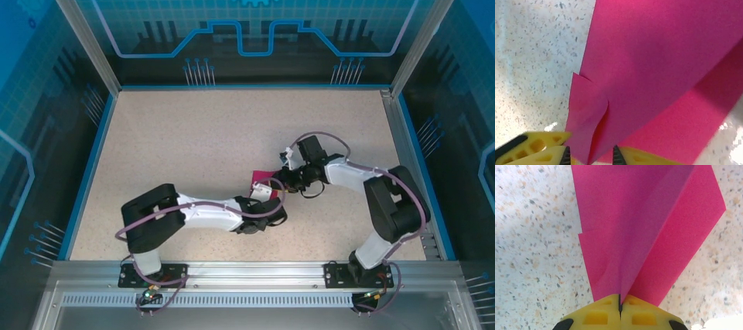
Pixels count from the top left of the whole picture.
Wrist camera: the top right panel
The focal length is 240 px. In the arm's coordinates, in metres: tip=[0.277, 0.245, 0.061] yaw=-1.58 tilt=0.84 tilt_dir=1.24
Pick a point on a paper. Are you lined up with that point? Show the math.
Paper: pixel (678, 25)
Spot straight below the gripper: (661, 119)
Gap right in the image: about 0.007 m
Gap up in the image: about 0.050 m
Image right, in the arm's axes = (cos(yaw), sin(yaw)) = (cos(-1.58), sin(-1.58)) = (-0.009, -1.000)
Image up, in the arm's axes = (-sin(yaw), cos(yaw)) = (1.000, -0.009)
Move = gap right * image right + gap up * image up = 0.007 * (-0.009, -1.000) + 0.050 * (1.000, -0.009) = (0.050, -0.007) m
New position = tip + move = (0.277, 0.245) + (0.050, -0.007) = (0.327, 0.238) m
Distance to move = sqrt(0.050^2 + (-0.007)^2) = 0.050 m
Lined up (within 0.02 m)? 0.050 >= 0.02, so no
